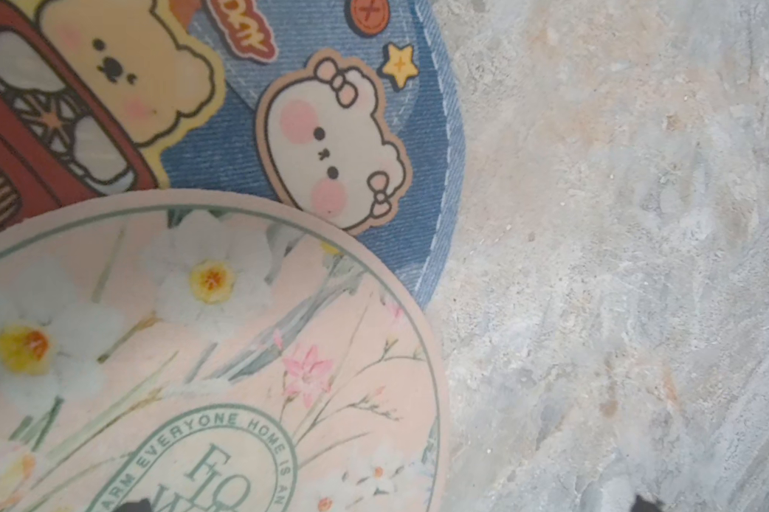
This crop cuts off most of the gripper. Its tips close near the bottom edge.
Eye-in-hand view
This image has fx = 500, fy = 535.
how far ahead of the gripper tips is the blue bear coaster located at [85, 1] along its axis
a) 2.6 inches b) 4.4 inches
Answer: a
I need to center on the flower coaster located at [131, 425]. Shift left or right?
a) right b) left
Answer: b
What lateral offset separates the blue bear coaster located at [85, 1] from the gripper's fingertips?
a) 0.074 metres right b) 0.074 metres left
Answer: b
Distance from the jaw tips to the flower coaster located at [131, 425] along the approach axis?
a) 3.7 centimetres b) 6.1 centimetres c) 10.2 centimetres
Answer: a
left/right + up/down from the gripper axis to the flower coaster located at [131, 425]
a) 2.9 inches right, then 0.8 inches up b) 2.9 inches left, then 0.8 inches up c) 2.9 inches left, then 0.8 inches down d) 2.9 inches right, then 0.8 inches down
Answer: c
